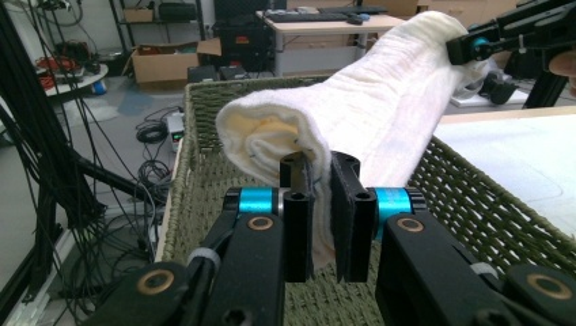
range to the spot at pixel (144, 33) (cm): 283
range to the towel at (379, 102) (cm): 21
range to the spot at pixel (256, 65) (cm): 286
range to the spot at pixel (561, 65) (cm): 25
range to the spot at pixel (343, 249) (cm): 8
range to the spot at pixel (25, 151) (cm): 95
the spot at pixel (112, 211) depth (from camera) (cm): 129
